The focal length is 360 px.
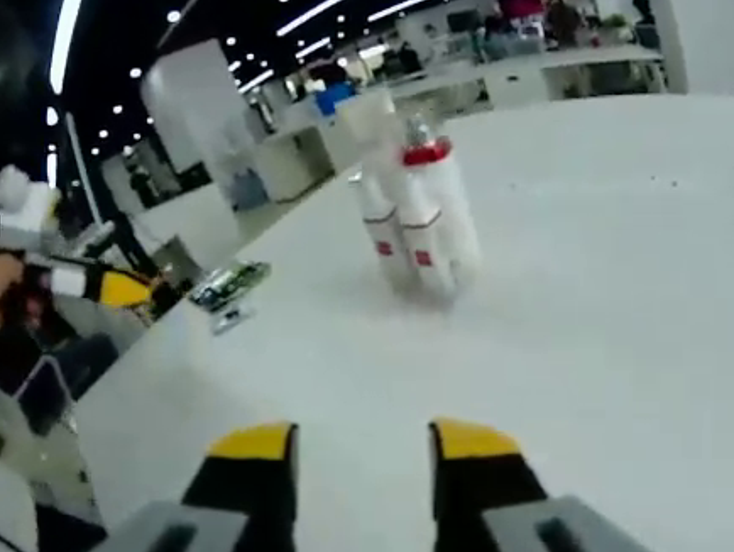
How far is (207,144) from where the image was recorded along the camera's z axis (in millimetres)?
3930

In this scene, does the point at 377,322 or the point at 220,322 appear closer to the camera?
the point at 377,322

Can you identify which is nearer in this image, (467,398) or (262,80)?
(467,398)

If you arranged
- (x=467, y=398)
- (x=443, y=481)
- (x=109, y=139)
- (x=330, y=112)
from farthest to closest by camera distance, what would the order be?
(x=109, y=139) > (x=330, y=112) > (x=467, y=398) > (x=443, y=481)

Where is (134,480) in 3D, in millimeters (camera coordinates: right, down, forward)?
(-220, 197, 241)

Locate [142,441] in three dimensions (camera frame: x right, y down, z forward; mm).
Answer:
(-233, 175, 287)

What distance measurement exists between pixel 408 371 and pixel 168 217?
1999 mm

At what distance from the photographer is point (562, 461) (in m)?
0.15

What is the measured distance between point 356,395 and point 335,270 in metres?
0.21

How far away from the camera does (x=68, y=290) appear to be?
9.05 inches

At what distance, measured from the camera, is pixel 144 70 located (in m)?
3.43

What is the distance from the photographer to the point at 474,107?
4442 mm

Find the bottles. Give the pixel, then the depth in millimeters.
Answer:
[413,220], 267 millimeters

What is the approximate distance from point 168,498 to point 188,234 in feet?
6.29

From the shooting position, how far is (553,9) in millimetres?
2660

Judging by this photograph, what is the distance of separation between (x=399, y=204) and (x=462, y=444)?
8.26 inches

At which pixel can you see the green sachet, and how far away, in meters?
(227, 288), 0.523 meters

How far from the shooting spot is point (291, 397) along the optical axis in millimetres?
279

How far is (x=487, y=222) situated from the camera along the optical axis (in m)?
0.39
